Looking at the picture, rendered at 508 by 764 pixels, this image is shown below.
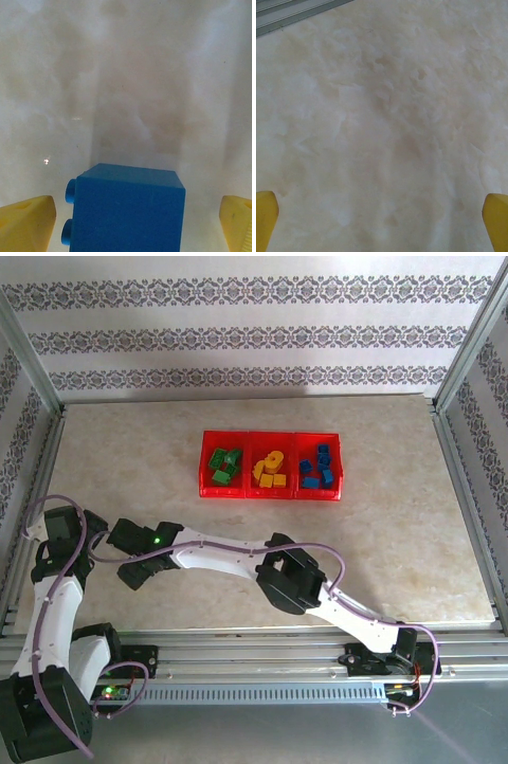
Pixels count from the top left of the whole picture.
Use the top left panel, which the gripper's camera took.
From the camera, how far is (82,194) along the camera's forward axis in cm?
7.3

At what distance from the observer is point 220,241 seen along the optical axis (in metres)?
0.10

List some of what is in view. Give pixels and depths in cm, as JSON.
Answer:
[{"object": "blue brick", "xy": [126, 210], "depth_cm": 7.1}]

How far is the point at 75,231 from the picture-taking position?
0.239 feet

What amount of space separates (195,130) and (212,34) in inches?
1.89

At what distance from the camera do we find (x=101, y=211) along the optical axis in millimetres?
72

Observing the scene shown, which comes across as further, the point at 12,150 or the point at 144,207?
the point at 12,150

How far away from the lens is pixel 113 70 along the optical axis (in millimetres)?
105

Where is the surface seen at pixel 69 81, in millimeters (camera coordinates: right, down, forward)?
(-29, -23, 108)

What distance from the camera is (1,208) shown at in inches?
3.10

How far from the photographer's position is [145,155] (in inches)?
4.01

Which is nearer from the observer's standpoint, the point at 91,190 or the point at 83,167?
the point at 91,190

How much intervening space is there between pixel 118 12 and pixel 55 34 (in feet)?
0.11

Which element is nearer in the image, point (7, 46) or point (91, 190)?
point (91, 190)

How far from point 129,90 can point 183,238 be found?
78mm

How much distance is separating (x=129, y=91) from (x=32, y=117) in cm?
5.2

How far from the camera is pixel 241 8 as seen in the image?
0.321 feet

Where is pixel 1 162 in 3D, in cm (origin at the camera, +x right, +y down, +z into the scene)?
(-6.6, 1.9, 11.1)
